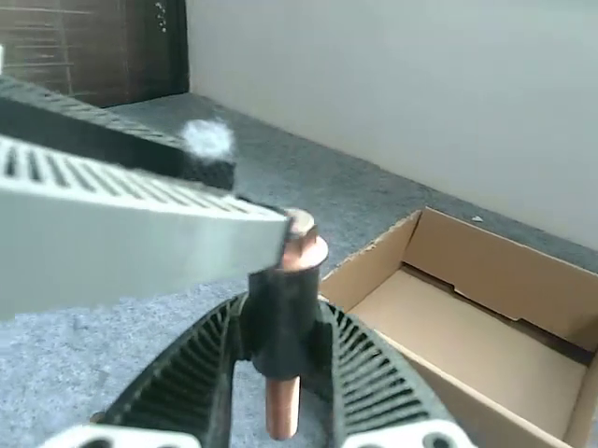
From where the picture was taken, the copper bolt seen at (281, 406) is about 13 centimeters away.
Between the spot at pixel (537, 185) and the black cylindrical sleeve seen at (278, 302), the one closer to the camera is the black cylindrical sleeve seen at (278, 302).
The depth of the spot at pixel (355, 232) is 41 centimeters.
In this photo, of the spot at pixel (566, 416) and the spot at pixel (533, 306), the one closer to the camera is the spot at pixel (566, 416).
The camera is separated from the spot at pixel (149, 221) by 7 centimeters.
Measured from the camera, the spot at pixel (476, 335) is 30 centimeters away.
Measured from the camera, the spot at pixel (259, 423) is 23 centimeters away.
